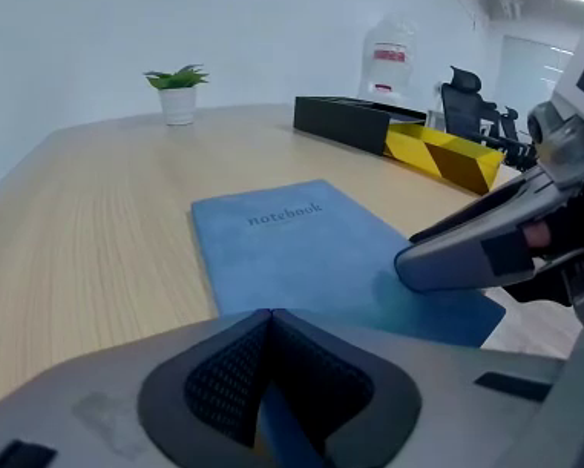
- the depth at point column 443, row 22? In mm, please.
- 1557mm
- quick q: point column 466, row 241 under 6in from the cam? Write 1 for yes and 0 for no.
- 1
